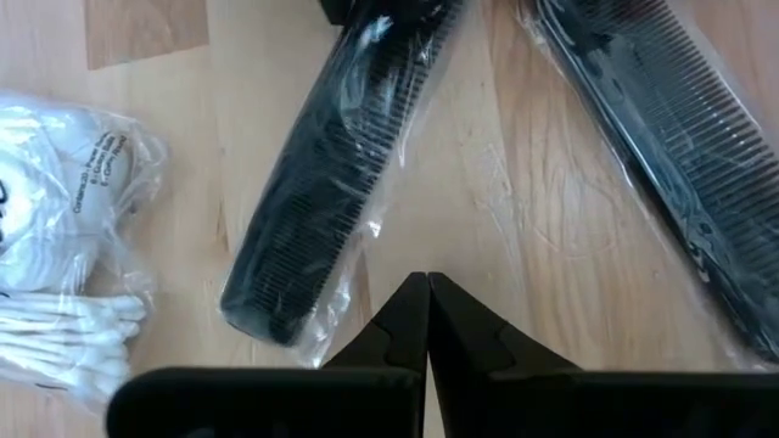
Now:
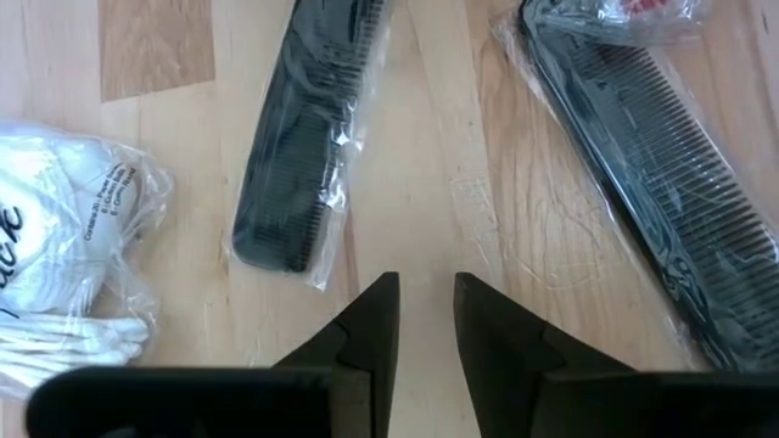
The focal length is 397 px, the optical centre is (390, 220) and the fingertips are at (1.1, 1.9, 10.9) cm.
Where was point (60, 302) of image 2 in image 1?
[52, 280]
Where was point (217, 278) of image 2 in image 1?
[216, 254]
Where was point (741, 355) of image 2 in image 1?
[775, 330]
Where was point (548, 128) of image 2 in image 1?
[564, 88]
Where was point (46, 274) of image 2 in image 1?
[36, 250]
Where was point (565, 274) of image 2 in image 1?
[584, 242]
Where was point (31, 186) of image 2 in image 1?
[14, 156]
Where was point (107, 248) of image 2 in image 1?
[99, 222]
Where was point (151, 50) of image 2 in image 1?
[139, 13]
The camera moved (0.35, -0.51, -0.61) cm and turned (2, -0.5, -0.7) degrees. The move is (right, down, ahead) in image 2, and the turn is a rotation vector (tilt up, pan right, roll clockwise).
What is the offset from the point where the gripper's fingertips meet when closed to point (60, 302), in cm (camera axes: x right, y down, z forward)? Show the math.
Match in image 1: (52, 280)
Lens distortion: small
Corrected for the turn = (52, 280) rotated by (-2, 0.5, 0.7) degrees = (55, 290)
Disparity in y = 290 - 302 = -12 px
Pixels from centre = 290 - 220 = 70 px
Depth = (focal length * move down - pixels from centre * move ahead) / disparity = (397 * (-0.51) - 70 * (-0.61)) / (-12) = (-202.47 - (-42.7)) / (-12) = -159.77 / (-12) = 13.3 cm
Right of the camera = (x - centre x) * depth / focal length = (60 - 390) * 13.3 / 397 = -11.1 cm
Down from the camera = (y - centre y) * depth / focal length = (302 - 220) * 13.3 / 397 = 2.7 cm
From the fingertips = (right, down, depth) - fingertips = (-11.1, 2.7, 13.3) - (1.1, 1.9, 10.9) = (-12.2, 0.8, 2.4) cm
Is that point where the fingertips would close? no
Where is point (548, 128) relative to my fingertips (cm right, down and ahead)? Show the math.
Match in image 1: (564, 88)
Lens distortion: small
Corrected for the turn = (564, 88) rotated by (-2, 0.5, 0.7) degrees = (568, 105)
Disparity in y = 105 - 128 = -23 px
Pixels from centre = 105 - 220 = -115 px
Depth = (focal length * move down - pixels from centre * move ahead) / disparity = (397 * (-0.51) - (-115) * (-0.61)) / (-23) = (-202.47 - 70.15) / (-23) = -272.62 / (-23) = 11.9 cm
Right of the camera = (x - centre x) * depth / focal length = (548 - 390) * 11.9 / 397 = 4.7 cm
Down from the camera = (y - centre y) * depth / focal length = (128 - 220) * 11.9 / 397 = -2.8 cm
From the fingertips = (right, down, depth) - fingertips = (4.7, -2.8, 11.9) - (1.1, 1.9, 10.9) = (3.6, -4.7, 1.0) cm
Is that point where the fingertips would close? no
